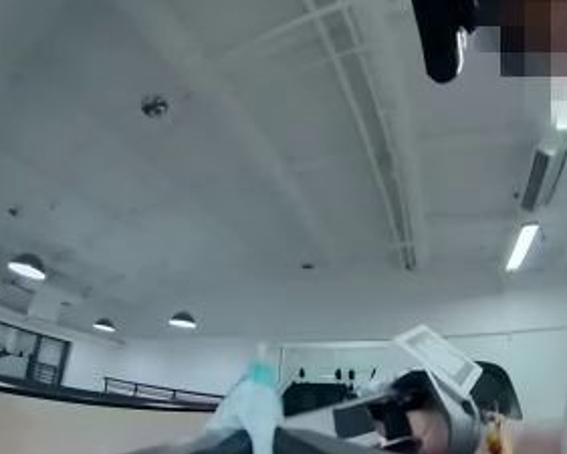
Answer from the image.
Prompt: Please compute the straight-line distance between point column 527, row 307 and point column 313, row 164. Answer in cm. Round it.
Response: 416 centimetres

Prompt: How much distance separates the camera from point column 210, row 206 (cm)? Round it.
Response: 412 centimetres

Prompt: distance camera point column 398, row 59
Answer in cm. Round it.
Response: 231 centimetres

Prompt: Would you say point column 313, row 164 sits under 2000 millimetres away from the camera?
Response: no

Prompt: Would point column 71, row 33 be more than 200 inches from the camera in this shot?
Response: no

